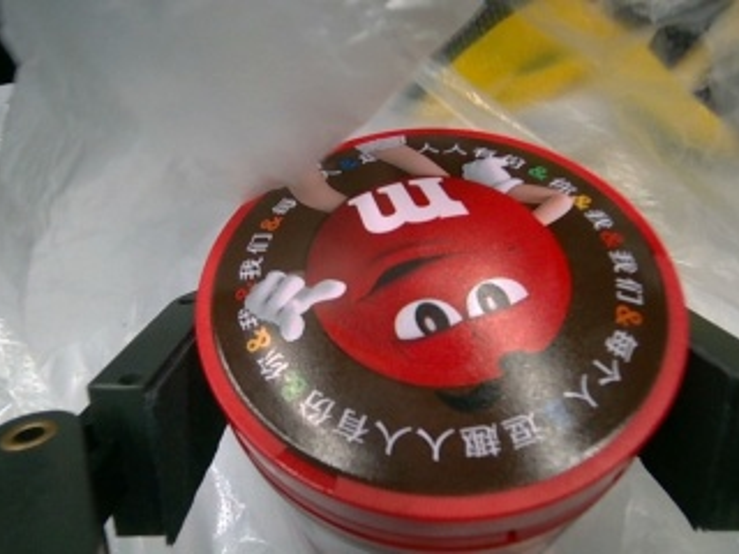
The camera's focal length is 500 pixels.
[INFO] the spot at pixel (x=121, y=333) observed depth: 0.150 m.
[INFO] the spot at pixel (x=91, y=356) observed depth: 0.146 m.
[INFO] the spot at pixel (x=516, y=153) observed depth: 0.080 m.
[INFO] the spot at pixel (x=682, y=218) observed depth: 0.171 m.
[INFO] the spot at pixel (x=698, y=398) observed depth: 0.067 m.
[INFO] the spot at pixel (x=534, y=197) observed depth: 0.074 m.
